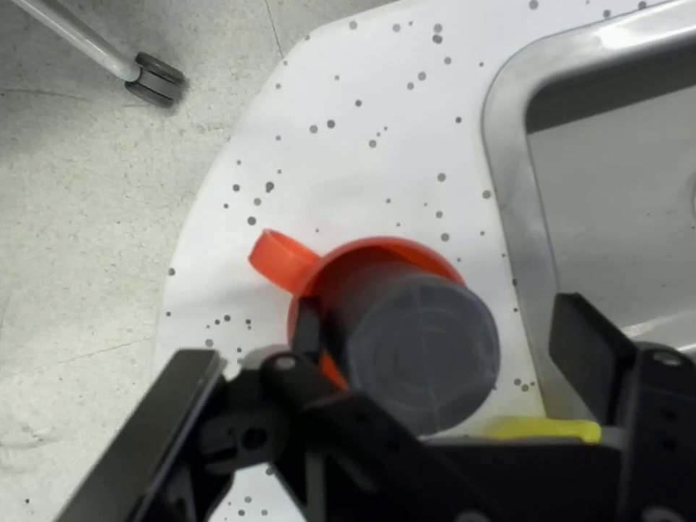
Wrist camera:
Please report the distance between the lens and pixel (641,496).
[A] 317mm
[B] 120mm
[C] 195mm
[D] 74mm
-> D
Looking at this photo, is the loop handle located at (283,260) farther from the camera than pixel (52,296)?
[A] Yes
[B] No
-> B
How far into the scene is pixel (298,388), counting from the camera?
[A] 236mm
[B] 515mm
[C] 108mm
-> C
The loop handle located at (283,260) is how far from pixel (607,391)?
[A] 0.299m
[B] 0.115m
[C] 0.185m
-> B
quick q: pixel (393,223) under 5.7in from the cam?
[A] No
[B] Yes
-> A
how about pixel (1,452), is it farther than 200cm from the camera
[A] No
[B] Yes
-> A
